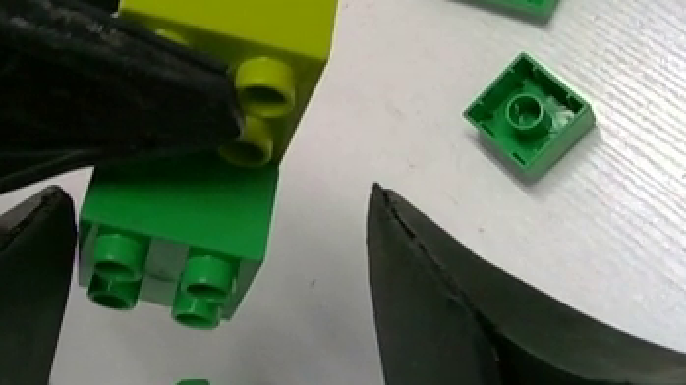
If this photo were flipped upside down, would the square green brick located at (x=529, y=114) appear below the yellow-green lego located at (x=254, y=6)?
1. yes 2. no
2. no
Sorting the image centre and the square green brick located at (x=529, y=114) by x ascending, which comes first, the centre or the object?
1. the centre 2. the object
1. the centre
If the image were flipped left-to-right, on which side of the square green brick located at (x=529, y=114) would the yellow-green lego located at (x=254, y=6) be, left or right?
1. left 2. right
2. right
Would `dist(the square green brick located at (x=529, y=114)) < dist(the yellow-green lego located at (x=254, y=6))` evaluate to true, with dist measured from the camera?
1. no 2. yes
1. no
